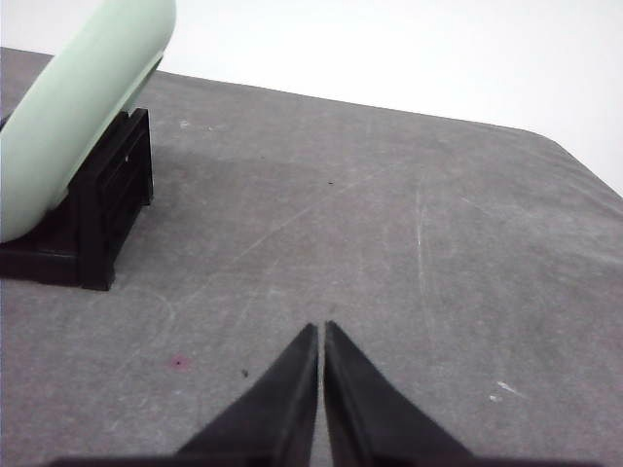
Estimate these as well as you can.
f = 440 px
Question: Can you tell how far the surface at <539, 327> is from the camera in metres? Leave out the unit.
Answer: 0.320

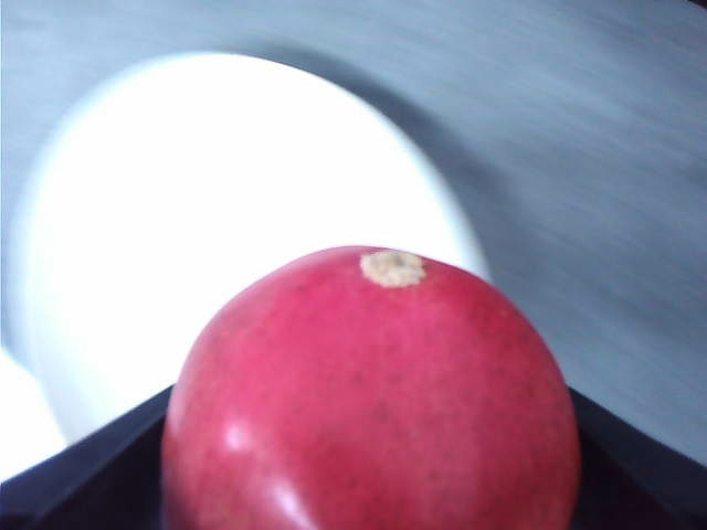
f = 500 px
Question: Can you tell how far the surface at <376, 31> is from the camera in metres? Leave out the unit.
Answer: 0.191

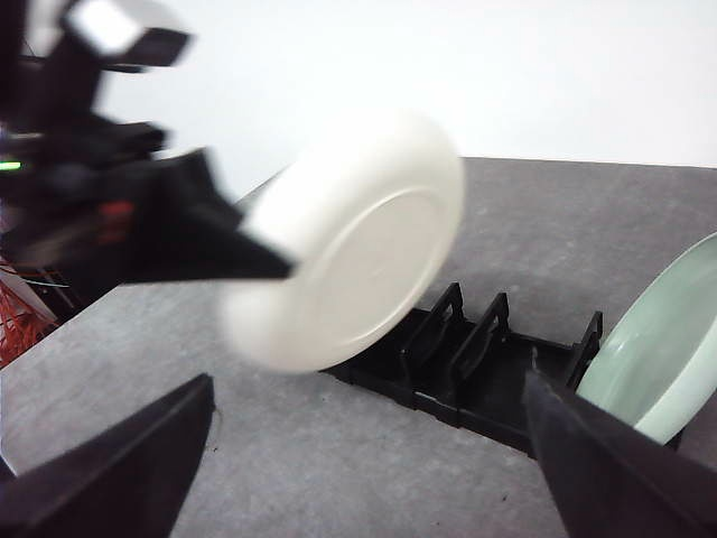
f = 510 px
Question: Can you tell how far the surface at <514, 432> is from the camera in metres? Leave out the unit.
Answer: 0.424

